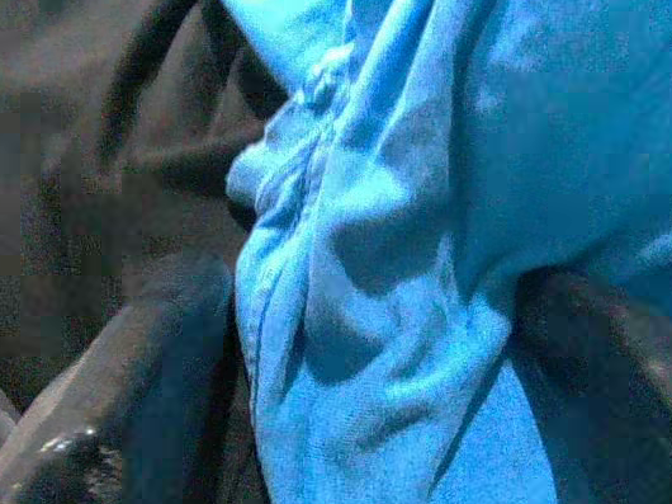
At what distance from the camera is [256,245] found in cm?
10.4

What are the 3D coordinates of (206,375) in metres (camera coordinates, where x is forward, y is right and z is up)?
(0.090, -0.023, -0.022)

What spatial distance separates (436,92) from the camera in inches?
3.08

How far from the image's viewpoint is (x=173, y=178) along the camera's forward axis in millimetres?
127

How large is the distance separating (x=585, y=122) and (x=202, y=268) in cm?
6.9

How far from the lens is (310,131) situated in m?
0.106

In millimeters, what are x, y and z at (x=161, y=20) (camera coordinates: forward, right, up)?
(156, -53, 70)

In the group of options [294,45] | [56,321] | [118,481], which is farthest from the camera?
[56,321]

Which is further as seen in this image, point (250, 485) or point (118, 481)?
point (250, 485)

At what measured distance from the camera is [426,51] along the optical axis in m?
0.078

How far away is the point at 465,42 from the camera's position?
76 millimetres

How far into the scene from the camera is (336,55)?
10.5 centimetres

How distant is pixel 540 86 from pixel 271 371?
6.5 centimetres

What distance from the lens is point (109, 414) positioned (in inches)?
2.33

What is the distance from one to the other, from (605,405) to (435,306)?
3.1 cm

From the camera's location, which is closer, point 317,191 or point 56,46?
point 317,191

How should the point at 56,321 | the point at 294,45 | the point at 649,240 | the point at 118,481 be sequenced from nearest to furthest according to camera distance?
1. the point at 118,481
2. the point at 649,240
3. the point at 294,45
4. the point at 56,321

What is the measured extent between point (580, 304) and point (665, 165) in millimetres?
26

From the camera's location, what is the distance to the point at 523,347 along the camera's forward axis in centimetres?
9.9

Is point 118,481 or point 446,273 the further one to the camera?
point 446,273

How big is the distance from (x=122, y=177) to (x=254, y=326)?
6.4 cm

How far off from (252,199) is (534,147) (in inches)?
2.42

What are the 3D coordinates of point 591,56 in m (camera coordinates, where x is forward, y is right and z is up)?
(0.072, 0.036, 0.028)
